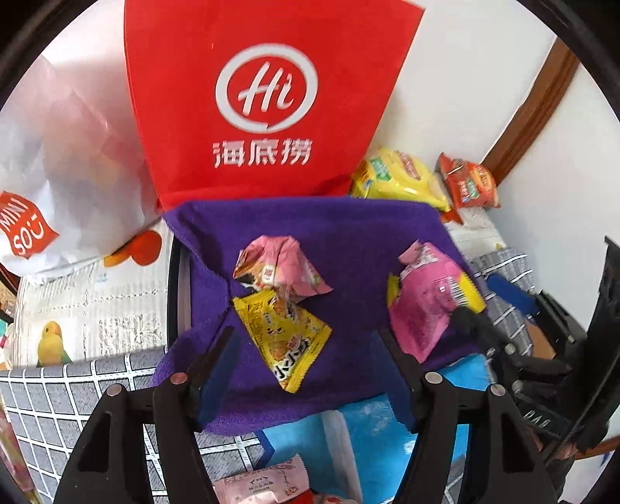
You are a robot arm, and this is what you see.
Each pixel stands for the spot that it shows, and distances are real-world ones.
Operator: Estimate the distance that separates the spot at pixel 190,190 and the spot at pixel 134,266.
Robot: approximately 4.1 inches
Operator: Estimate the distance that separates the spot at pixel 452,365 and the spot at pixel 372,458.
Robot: approximately 4.4 inches
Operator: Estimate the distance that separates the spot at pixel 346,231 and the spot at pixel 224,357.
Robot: approximately 8.8 inches
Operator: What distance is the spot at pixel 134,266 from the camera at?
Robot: approximately 8.5 inches
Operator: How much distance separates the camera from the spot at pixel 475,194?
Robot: approximately 15.0 inches
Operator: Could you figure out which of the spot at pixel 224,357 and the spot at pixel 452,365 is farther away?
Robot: the spot at pixel 452,365
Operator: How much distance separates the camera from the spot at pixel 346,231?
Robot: approximately 11.1 inches
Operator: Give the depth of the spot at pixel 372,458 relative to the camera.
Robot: approximately 4.7 inches
